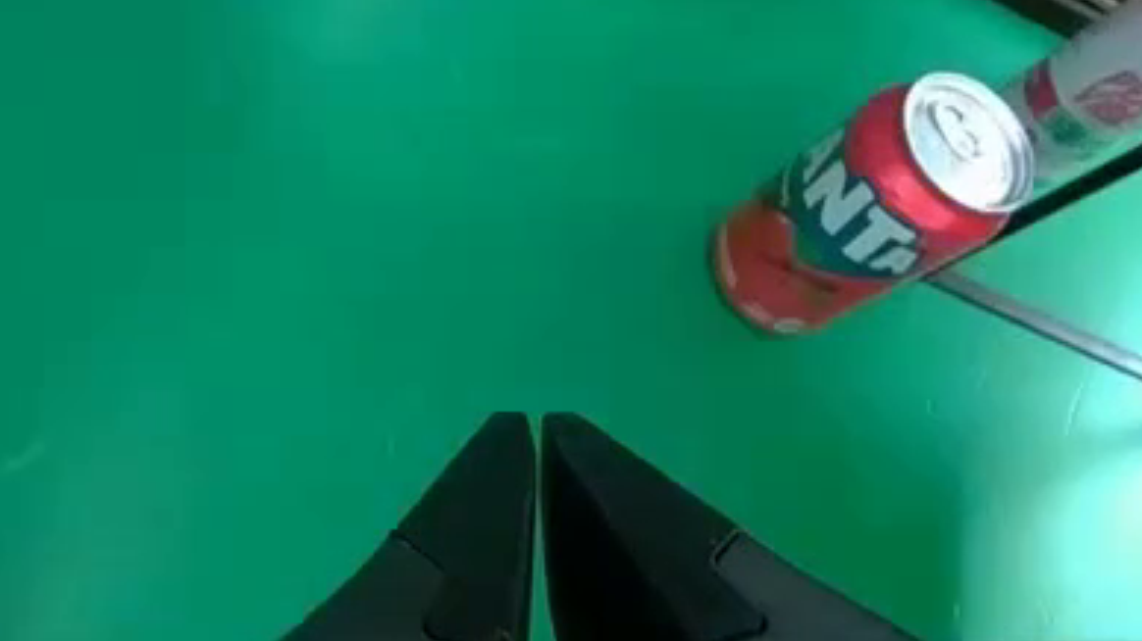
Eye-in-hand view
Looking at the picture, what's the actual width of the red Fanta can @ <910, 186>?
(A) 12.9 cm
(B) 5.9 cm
(B) 5.9 cm

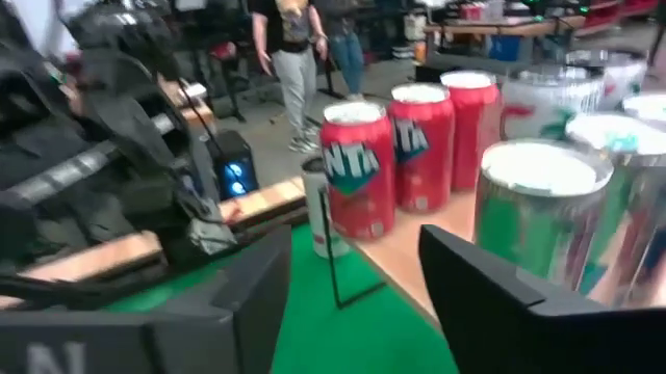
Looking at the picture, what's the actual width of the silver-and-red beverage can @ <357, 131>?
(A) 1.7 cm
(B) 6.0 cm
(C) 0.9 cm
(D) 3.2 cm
(B) 6.0 cm

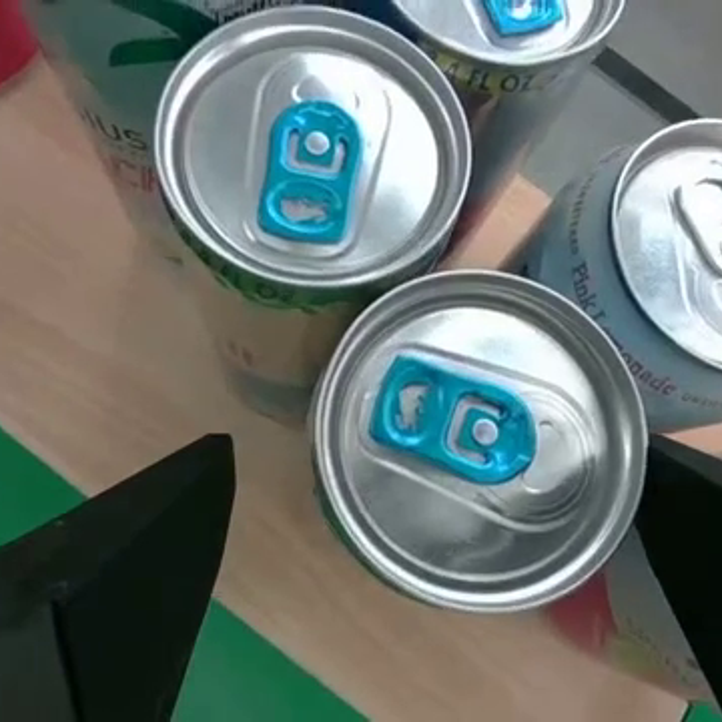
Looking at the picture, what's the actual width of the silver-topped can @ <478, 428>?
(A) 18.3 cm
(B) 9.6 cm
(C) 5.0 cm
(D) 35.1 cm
(C) 5.0 cm

